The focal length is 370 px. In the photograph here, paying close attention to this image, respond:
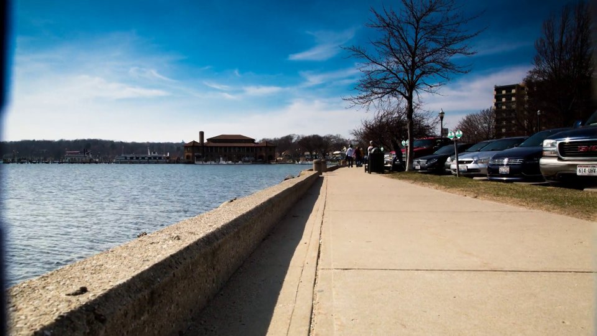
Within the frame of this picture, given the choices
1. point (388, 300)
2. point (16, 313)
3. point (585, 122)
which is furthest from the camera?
point (585, 122)

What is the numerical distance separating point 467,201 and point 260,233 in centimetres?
568

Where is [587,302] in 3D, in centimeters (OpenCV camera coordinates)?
(223, 103, 284)

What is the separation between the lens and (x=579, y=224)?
5668mm

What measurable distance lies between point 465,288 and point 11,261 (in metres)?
8.14

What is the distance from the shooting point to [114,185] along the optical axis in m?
32.9

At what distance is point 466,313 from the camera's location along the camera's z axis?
2.73 meters

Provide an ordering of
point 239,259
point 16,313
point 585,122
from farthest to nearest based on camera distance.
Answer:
point 585,122
point 239,259
point 16,313

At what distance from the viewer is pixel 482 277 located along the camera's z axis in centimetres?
347

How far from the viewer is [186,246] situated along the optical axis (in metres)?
2.67

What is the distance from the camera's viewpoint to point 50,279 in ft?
6.37

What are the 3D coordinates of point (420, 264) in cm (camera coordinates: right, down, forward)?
(129, 102, 388)

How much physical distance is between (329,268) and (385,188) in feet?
28.6

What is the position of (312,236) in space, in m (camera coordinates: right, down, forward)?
(0.21, 1.01, 5.47)

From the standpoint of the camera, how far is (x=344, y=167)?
1603 inches

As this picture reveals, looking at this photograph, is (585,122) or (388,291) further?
(585,122)

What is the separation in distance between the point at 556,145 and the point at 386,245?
6.77 meters

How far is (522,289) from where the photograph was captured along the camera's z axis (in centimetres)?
314

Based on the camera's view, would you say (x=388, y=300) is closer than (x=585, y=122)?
Yes

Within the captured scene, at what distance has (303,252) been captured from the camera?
15.2 feet

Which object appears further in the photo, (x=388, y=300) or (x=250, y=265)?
(x=250, y=265)

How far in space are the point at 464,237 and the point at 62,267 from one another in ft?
15.3

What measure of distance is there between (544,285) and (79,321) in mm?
3534
